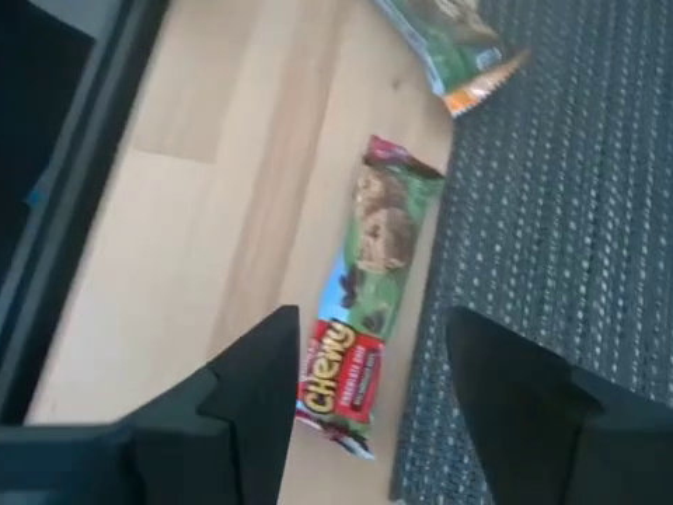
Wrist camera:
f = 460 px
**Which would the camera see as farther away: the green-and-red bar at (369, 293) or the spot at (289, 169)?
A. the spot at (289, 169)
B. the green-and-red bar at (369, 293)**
A

